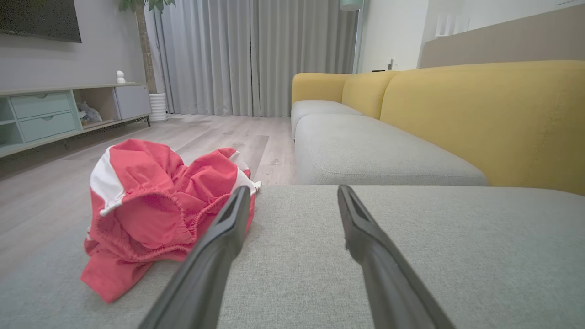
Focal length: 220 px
Prompt: What's the range from the camera to the spot at column 251, row 35 in meters? Round it.
Response: 3.2

Prompt: Give me the depth of the spot at column 52, row 34. Report lengths in meters. Round it.
Response: 1.6

Prompt: From this vantage point, how far off is the spot at column 66, row 130 in meters? Round it.
Response: 1.6

Prompt: What is the distance between the camera and the spot at column 212, row 173 in meters? Round it.
Response: 0.3

